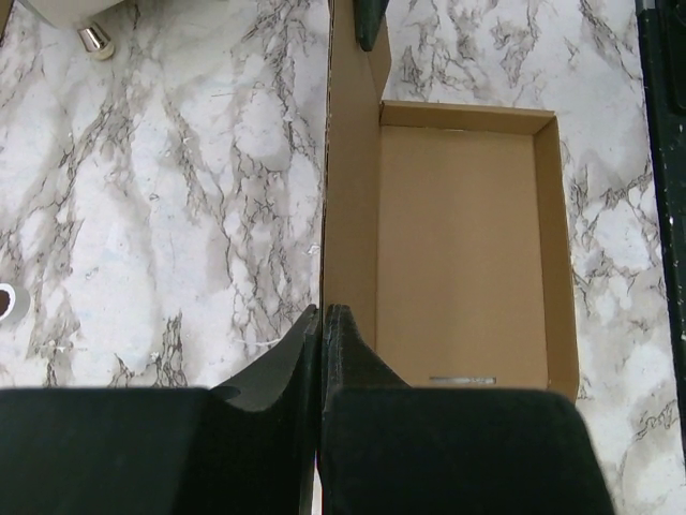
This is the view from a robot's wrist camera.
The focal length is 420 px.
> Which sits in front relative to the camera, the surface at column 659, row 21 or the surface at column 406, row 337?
the surface at column 406, row 337
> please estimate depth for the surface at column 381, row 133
approx. 33.4 centimetres
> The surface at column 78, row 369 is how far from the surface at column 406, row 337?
approx. 25.3 centimetres
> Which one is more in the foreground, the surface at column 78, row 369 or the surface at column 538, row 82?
the surface at column 78, row 369
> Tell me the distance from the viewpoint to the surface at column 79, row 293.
approx. 33.5 centimetres
